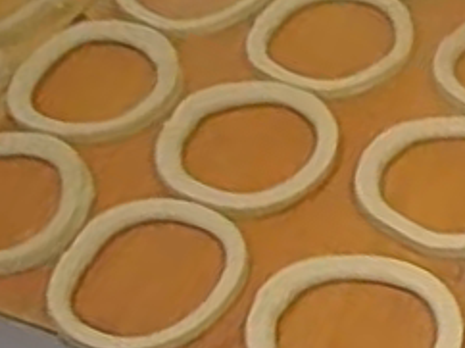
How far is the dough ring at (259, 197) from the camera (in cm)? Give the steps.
Edges: (153, 149), (337, 148)
True span ≈ 16.6 cm
Apparent span = √((337 − 153)² + (149 − 148)²) = 184 px
Focal length ≈ 1090 px
Distance = focal length × true span / apparent span = 1090 × 16.6 / 184 = 98.3 cm
